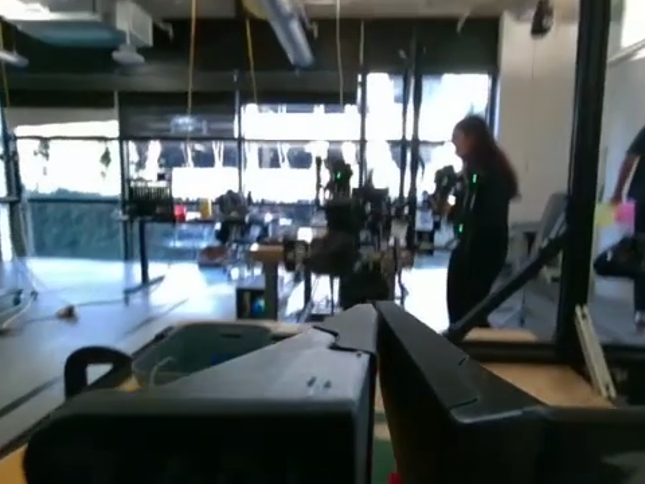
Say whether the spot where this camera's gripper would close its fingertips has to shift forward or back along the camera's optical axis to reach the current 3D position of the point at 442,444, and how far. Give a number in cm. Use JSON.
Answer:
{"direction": "back", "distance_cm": 5.1}

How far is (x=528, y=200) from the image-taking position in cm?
390.8

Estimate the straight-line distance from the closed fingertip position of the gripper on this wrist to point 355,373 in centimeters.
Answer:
4.2

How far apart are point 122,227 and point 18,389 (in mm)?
2347

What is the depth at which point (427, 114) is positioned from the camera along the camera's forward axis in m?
4.223

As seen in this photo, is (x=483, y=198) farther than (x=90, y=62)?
No

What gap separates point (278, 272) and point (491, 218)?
105.6 cm

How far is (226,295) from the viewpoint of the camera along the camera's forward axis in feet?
13.994

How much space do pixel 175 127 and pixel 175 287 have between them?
1.649m

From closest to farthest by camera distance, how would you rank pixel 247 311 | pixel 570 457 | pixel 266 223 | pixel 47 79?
1. pixel 570 457
2. pixel 247 311
3. pixel 266 223
4. pixel 47 79

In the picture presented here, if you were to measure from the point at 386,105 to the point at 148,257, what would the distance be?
2.835 m

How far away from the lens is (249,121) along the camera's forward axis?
438.6cm

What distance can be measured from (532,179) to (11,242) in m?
5.023

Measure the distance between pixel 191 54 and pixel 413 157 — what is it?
8.178ft

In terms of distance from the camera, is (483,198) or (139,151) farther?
(139,151)

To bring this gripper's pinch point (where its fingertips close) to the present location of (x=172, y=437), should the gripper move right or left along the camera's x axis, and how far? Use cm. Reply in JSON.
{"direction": "left", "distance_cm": 2.5}

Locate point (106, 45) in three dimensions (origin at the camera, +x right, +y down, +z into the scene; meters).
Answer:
(-2.180, -1.991, 4.435)

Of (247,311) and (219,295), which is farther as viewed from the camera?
(219,295)

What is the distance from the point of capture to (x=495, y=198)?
202.6cm

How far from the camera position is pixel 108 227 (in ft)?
14.921

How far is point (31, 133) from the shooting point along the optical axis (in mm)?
4583

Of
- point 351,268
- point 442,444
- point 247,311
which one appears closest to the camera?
point 442,444

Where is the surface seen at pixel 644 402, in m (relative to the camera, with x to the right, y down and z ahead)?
(0.554, 0.277, 0.724)

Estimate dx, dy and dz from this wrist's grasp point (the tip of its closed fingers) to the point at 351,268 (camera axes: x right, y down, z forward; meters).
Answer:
(0.029, 0.017, 0.514)

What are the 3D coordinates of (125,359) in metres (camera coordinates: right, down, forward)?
(-0.310, 0.185, 0.687)

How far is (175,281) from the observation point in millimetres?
4789

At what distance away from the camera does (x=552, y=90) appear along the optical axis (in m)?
3.907
